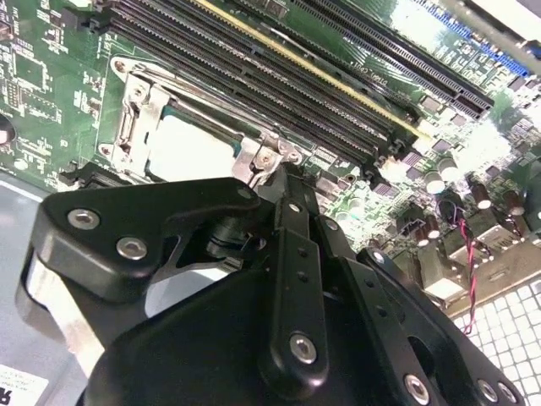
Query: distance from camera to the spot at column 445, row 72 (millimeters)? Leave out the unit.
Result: 127
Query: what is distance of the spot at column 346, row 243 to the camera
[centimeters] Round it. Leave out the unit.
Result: 12
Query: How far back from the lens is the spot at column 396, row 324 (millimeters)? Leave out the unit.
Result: 81
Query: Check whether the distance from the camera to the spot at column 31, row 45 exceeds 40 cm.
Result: no
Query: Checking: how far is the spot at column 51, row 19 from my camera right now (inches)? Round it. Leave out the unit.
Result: 6
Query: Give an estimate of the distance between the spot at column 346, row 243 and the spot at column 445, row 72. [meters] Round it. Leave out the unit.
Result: 0.08
